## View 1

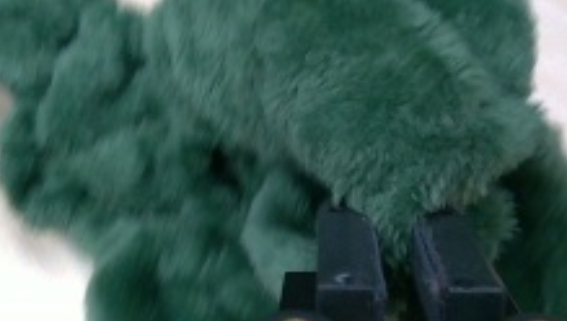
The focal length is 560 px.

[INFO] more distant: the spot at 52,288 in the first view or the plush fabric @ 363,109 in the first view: the spot at 52,288 in the first view
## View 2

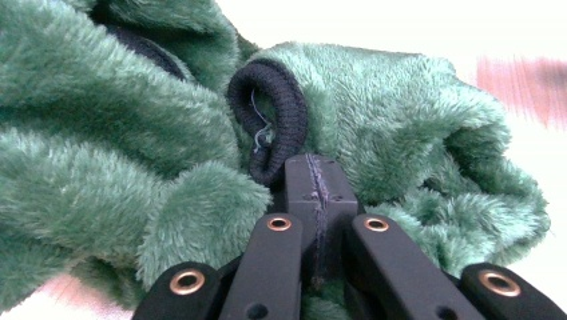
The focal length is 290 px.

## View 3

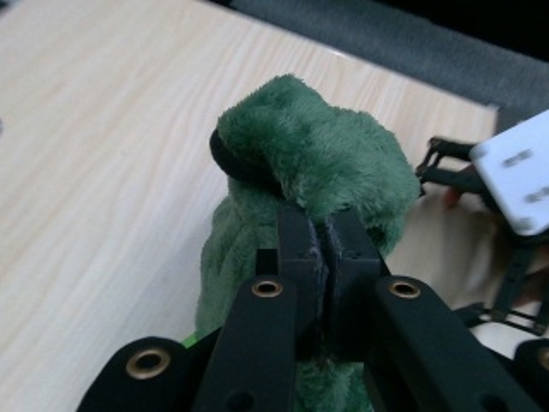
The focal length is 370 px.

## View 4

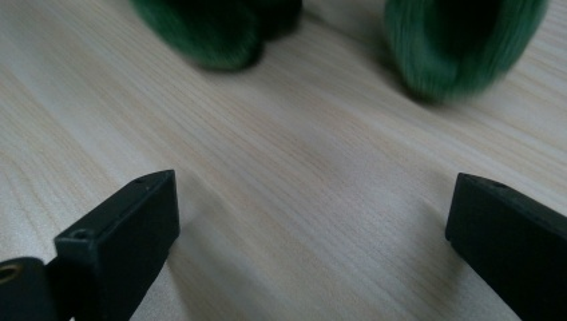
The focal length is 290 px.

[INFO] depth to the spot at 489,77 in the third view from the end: 18.2 centimetres
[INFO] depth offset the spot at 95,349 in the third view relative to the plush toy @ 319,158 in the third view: 14.1 centimetres
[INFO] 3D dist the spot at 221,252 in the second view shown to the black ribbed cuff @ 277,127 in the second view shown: 4.5 centimetres
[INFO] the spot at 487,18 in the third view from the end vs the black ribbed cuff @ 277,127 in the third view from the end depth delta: 11.5 centimetres
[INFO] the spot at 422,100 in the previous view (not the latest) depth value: 37.5 centimetres
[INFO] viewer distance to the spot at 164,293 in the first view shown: 17.5 centimetres
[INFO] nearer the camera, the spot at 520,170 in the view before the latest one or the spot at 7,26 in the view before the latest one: the spot at 520,170 in the view before the latest one
